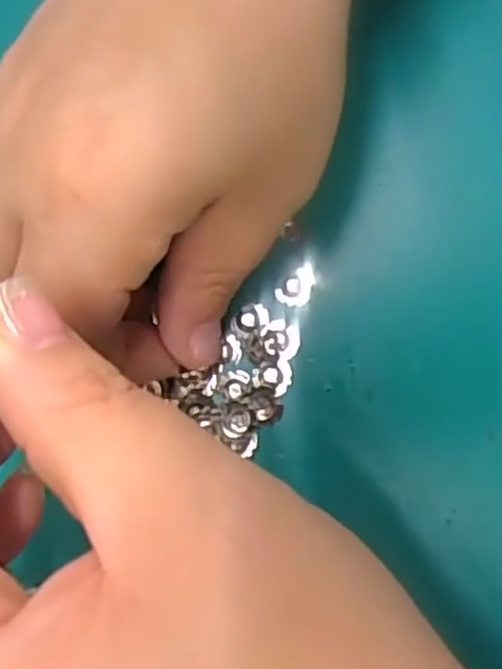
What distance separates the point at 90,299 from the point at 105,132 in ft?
0.116

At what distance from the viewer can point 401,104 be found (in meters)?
0.220

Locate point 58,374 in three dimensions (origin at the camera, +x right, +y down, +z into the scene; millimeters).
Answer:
(-30, 6, 126)

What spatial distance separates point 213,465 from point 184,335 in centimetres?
7.6

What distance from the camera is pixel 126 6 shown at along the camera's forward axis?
14.8 cm

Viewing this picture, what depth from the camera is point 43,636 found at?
0.331 ft

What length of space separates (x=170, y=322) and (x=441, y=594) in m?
0.094

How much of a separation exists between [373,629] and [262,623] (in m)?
0.016

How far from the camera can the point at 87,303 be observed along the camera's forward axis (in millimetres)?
158

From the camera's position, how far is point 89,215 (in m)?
0.147

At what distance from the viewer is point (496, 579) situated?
0.189m

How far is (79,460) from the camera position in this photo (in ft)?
0.389

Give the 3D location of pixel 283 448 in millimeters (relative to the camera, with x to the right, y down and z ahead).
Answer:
(10, 29, 196)

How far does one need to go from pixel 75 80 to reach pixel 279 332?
85 millimetres

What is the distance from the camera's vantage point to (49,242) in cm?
15.3

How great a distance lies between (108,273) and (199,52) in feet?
0.160

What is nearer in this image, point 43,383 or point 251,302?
point 43,383

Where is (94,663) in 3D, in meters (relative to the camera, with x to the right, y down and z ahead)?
(-0.018, 0.039, 0.098)

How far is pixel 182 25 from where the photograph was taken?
0.459ft
